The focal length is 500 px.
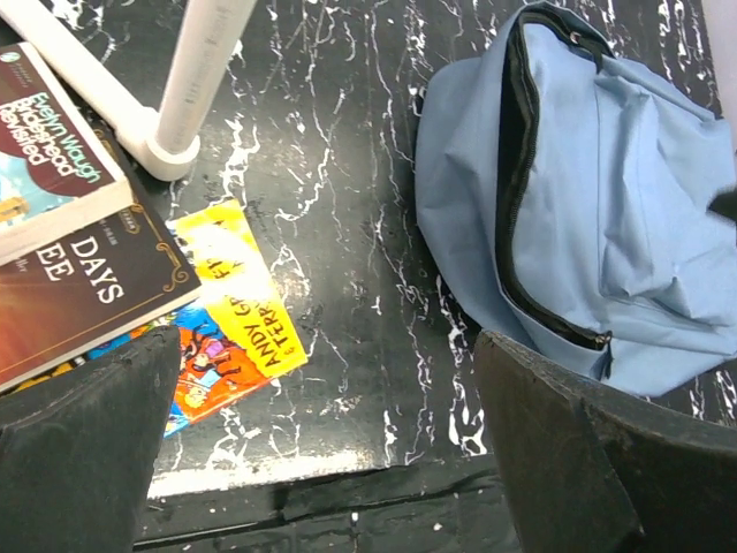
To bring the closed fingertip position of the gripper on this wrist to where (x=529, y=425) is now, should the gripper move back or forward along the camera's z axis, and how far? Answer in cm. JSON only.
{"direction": "back", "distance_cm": 3.7}

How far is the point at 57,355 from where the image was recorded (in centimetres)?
26.8

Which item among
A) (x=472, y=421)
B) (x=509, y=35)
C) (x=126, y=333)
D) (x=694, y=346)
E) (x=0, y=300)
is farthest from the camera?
(x=694, y=346)

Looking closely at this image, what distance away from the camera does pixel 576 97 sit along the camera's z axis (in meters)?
0.483

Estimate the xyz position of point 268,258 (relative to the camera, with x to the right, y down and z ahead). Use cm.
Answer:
(-7.8, -1.4, 38.5)

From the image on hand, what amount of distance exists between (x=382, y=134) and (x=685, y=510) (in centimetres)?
42.6

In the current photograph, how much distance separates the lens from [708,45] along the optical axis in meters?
0.773

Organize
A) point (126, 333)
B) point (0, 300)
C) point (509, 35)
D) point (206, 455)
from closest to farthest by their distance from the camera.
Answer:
1. point (0, 300)
2. point (126, 333)
3. point (206, 455)
4. point (509, 35)

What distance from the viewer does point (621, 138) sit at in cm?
49.5

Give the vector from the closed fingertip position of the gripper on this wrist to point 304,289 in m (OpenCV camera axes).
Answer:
(-0.038, -0.009, 0.246)

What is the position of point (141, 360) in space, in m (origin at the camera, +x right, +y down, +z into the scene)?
(-0.055, 0.020, 0.116)

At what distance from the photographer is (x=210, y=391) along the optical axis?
32.5cm

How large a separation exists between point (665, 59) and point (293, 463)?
2.381 feet

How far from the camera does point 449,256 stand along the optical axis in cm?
42.9

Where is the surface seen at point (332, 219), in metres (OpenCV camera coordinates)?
(-0.031, -0.048, 0.417)

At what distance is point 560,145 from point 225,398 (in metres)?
0.357

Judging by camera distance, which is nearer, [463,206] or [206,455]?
[206,455]

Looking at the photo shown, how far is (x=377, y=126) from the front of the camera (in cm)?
45.7

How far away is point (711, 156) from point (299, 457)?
52.2 cm

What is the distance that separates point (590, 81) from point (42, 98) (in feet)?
1.564

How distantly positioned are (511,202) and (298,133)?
0.182 metres

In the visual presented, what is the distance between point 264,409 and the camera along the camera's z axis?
1.185ft

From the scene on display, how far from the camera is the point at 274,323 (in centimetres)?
35.4

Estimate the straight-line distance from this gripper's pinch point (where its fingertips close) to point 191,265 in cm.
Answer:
18.9

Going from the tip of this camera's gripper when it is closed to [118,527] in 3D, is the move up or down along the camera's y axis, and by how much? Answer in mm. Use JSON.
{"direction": "down", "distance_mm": 36}

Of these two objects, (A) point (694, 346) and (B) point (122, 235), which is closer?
(B) point (122, 235)

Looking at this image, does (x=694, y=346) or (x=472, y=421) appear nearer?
(x=472, y=421)
